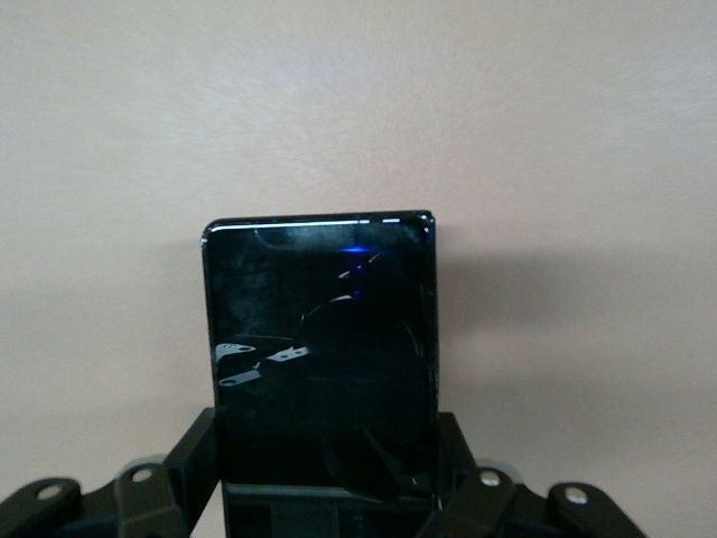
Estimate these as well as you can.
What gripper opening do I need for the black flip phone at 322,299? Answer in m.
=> Probably around 0.07 meters.
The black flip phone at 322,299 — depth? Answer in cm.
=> The depth is 14 centimeters.
